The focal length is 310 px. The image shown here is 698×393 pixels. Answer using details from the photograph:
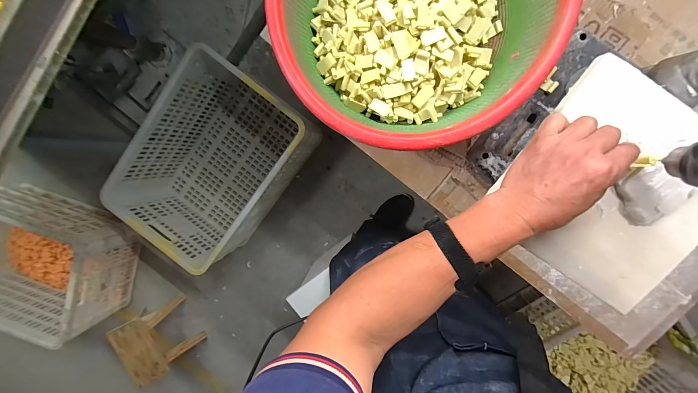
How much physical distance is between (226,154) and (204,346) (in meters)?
0.904

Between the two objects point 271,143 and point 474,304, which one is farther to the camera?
point 271,143

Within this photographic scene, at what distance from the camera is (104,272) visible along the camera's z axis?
1.168 m

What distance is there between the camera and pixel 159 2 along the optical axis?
115.4cm

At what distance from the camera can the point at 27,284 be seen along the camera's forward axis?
120.0 centimetres

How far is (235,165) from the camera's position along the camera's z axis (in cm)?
122.4

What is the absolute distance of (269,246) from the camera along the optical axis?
1.289 m

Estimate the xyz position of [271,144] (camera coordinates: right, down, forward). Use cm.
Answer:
(-30.6, -20.4, 120.3)

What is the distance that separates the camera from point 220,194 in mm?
1247

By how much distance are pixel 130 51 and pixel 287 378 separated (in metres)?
1.229

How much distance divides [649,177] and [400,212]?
0.860m

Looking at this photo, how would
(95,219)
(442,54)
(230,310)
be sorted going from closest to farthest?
(442,54) → (95,219) → (230,310)

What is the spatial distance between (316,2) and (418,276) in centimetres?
51.7

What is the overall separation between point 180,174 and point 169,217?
0.661ft

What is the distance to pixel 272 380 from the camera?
227mm

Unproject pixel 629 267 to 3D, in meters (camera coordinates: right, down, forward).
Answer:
(0.330, 0.084, 0.360)

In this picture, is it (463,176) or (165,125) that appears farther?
(165,125)

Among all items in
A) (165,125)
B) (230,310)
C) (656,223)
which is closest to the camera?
(656,223)

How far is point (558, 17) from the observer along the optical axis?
0.416 m

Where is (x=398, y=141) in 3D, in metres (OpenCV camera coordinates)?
(0.075, -0.082, 0.461)

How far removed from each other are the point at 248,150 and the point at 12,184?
844 millimetres

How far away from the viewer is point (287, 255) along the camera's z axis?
4.054 feet
